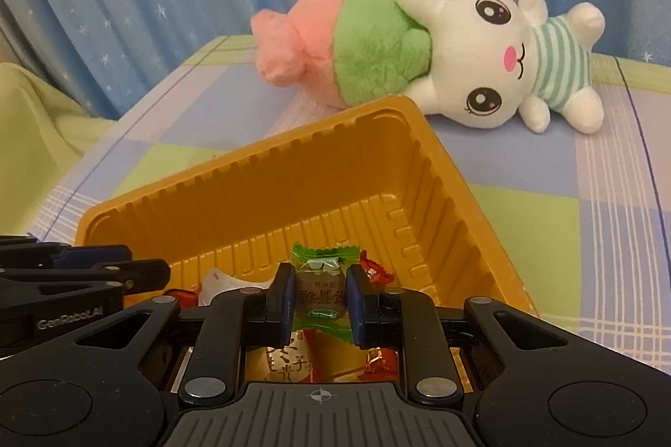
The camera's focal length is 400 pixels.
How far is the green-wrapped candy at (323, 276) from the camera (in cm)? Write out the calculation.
Physical size: about 3.0 cm
Opposite edges: (319, 330), (326, 247)
Apparent size = sqrt((326 - 319)^2 + (330 - 247)^2) = 83 px
Distance = focal length * physical size / apparent size = 400 * 3.0 / 83 = 14.5 cm
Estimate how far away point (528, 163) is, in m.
0.289
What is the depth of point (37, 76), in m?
1.028
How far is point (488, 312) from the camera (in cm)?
8.2
